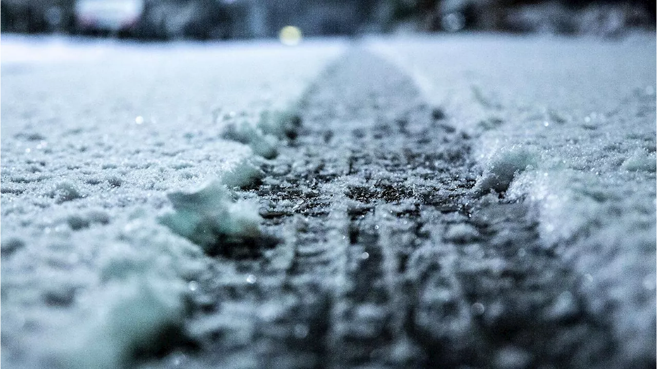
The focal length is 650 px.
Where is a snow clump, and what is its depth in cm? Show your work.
Position in the image: (212, 218)
Edge pixels: (162, 215), (258, 225)
Span in the image = sqrt((258 - 162)^2 + (225 - 215)^2) = 97 px
Real span ≈ 6.5 cm
Depth = focal length * real span / span in the image = 650 * 6.5 / 97 = 43.6 cm
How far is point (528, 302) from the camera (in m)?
0.352
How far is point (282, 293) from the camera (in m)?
0.371
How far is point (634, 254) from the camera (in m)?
0.356
